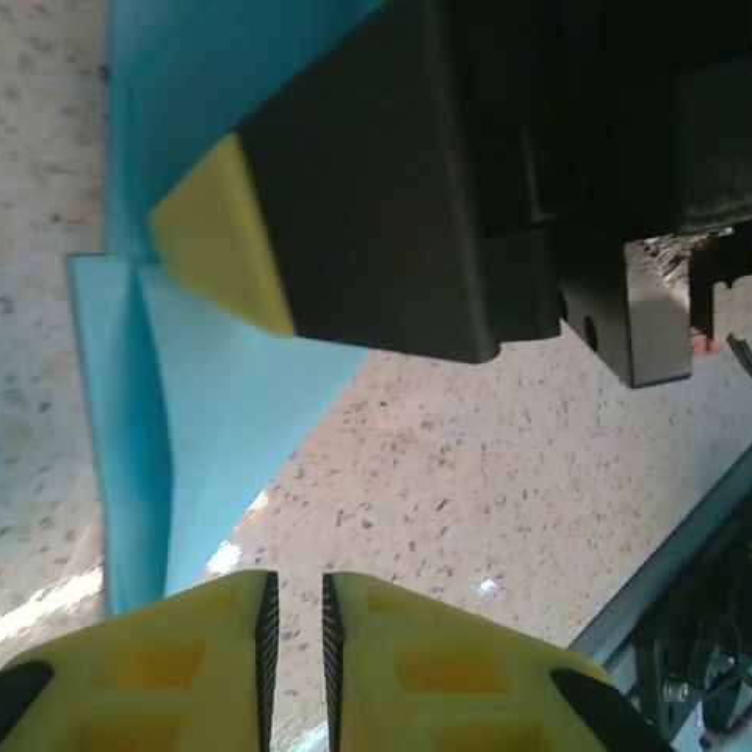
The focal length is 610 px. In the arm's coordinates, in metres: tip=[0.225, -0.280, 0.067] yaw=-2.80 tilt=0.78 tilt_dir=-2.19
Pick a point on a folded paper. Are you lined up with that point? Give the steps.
Folded paper: pixel (215, 392)
Going straight down, the gripper lands at: (143, 514)
Gap right in the image ≈ 0.019 m
Gap up in the image ≈ 0.027 m
Image right, in the arm's axes = (cos(yaw), sin(yaw)) = (cos(-2.80), sin(-2.80)) = (-0.942, -0.335)
Image up, in the arm's axes = (-sin(yaw), cos(yaw)) = (0.335, -0.942)
Move = gap right * image right + gap up * image up = 0.019 * (-0.942, -0.335) + 0.027 * (0.335, -0.942) = (-0.009, -0.032) m
Target = tip + move = (0.225, -0.280) + (-0.009, -0.032) = (0.216, -0.312) m
Distance to move = sqrt((-0.009)^2 + (-0.032)^2) = 0.033 m
Lined up (within 0.02 m)? 0.033 >= 0.02, so no
